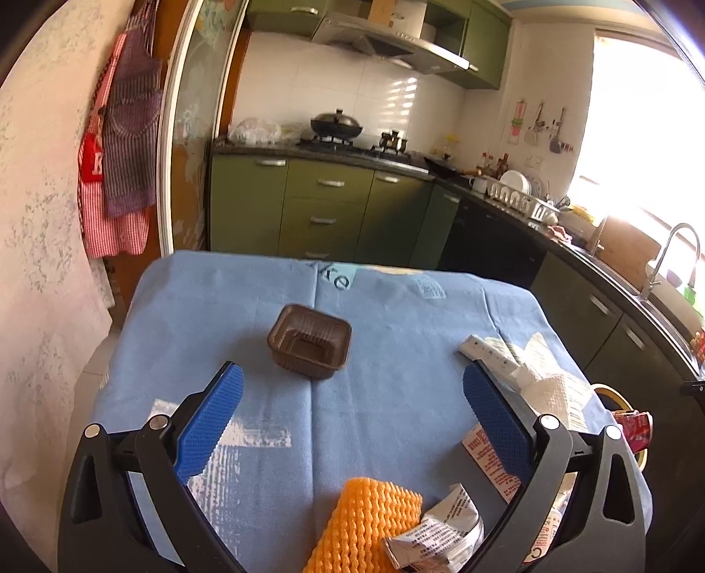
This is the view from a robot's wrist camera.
> Determine whether pixel 483,302 is located at a distance greater than 19 cm from the camera. Answer yes or no.
yes
> Locate the brown plastic tray and estimate the distance from the camera (cm).
310,341, 27 cm
> what depth is pixel 175,160 at
Round it.
69 cm
> Point to the blue tablecloth, then give the depth in cm.
396,396, 24 cm
